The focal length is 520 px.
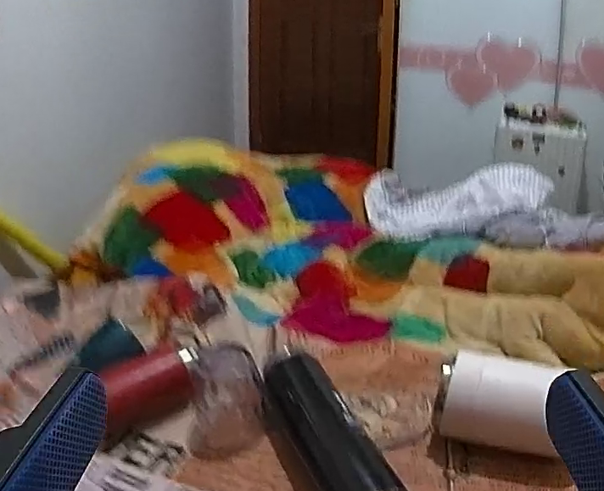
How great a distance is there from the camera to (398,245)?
1011mm

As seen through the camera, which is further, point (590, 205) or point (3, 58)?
point (590, 205)

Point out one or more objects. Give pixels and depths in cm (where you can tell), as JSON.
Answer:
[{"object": "white cup", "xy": [498, 401], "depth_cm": 41.9}, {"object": "dark green cup", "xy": [108, 343], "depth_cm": 52.3}, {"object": "clear glass", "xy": [222, 405]}, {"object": "black flask", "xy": [338, 451], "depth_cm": 39.5}, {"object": "red flask", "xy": [142, 389], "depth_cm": 48.6}]

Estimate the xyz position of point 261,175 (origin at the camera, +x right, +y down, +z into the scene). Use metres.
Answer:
(-0.095, -0.164, 1.220)

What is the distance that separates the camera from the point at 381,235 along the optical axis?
3.544 ft

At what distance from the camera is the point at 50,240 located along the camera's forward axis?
68.70 inches

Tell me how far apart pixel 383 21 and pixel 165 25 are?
1.012 m

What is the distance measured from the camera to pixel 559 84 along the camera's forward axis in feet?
6.451

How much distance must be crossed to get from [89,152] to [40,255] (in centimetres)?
51.7

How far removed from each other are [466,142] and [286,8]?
1.367m

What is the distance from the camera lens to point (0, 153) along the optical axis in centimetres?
144.9

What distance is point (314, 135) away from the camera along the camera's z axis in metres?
3.044

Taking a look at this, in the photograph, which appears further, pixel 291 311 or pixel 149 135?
pixel 149 135

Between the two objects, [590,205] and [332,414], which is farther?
[590,205]

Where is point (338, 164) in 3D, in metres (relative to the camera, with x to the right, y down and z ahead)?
(0.096, -0.212, 1.368)

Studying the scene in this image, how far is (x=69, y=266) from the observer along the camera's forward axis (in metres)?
1.048

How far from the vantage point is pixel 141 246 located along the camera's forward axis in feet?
3.053

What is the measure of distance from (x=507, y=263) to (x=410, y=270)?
0.178m
